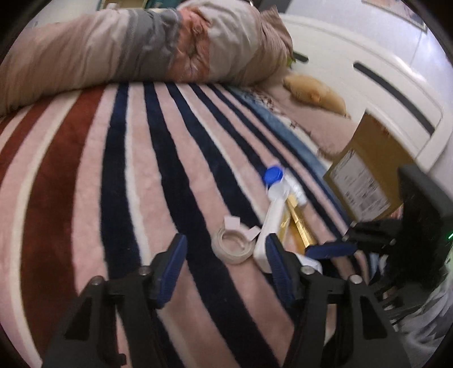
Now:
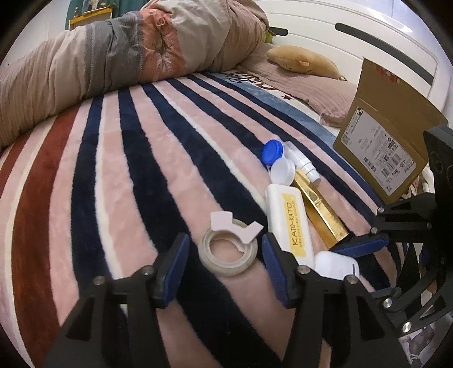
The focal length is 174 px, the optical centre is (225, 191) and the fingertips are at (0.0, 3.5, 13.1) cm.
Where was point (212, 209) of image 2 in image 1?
[223, 210]
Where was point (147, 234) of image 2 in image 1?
[171, 218]
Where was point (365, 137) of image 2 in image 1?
[351, 175]
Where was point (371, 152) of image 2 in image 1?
[353, 188]
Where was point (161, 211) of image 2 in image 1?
[183, 203]
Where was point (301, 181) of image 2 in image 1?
[291, 202]
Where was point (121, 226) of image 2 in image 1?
[151, 209]
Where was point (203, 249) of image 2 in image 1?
[218, 241]
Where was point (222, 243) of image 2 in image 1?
[229, 239]
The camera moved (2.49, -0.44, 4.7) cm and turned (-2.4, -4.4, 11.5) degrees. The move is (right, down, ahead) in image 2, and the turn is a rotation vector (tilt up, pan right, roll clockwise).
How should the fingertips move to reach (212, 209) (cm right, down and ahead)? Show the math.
Match in image 1: (223, 210)
Lens distortion: small
With the camera's turn undone = (223, 210) rotated by (2.4, 4.4, -11.5) degrees = (239, 201)
Parallax in x = 239 - 212 = 27 px
Pixels from centre = 239 - 225 = 14 px
Depth = (focal length × move right - pixels from centre × move ahead) / parallax = (174 × 2.49 - 14 × 4.7) / 27 = (433.26 - 65.8) / 27 = 367.46 / 27 = 13.6 cm
Right of the camera = (x - centre x) × depth / focal length = (212 - 225) × 13.6 / 174 = -1.0 cm
Down from the camera = (y - centre y) × depth / focal length = (209 - 191) × 13.6 / 174 = 1.4 cm
From the fingertips = (right, down, depth) - fingertips = (-1.0, 1.4, 13.6) - (0.0, 3.5, 13.1) = (-1.0, -2.1, 0.5) cm
Would closing now pinch that exact spot? no
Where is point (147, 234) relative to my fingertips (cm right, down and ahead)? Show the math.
Match in image 1: (171, 218)
Lens distortion: too large to triangulate
Depth ≈ 11.9 cm
Right of the camera ≈ -5.9 cm
Down from the camera ≈ 3.2 cm
From the fingertips = (right, down, depth) - fingertips = (-5.9, 3.2, 11.9) - (0.0, 3.5, 13.1) = (-5.9, -0.3, -1.2) cm
Would closing now pinch that exact spot? no
